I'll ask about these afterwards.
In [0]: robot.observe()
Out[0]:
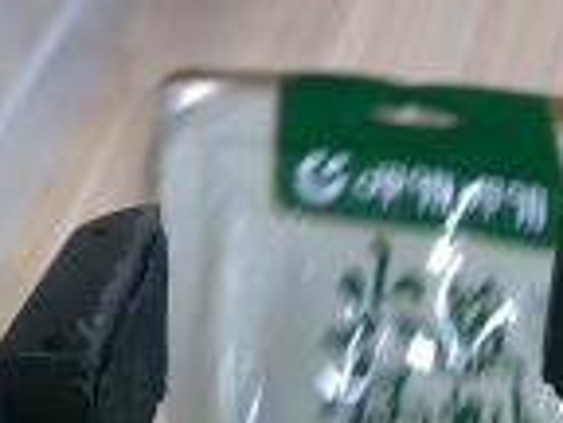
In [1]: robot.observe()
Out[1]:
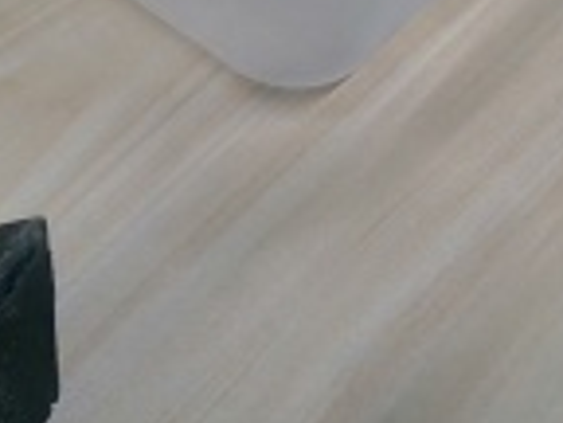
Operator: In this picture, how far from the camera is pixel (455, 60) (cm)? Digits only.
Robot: 22.2
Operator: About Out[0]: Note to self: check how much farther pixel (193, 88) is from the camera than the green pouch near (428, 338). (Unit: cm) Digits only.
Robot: 3.1
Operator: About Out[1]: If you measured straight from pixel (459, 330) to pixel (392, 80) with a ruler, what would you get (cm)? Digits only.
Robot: 7.0
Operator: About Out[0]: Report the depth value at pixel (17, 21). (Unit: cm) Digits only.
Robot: 22.8
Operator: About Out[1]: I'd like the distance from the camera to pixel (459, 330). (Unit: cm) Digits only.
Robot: 18.2
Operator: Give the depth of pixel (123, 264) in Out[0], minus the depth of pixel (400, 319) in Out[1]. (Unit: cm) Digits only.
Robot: -9.5
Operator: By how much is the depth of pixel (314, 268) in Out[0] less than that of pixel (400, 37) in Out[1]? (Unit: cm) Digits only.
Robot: 3.6
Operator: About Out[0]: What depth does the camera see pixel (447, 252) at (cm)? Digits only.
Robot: 19.7
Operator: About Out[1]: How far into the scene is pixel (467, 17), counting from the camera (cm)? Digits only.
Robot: 23.1
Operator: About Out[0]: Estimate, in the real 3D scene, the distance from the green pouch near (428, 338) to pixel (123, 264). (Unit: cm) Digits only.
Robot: 11.2
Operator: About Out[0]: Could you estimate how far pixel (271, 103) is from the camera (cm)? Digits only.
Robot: 21.3
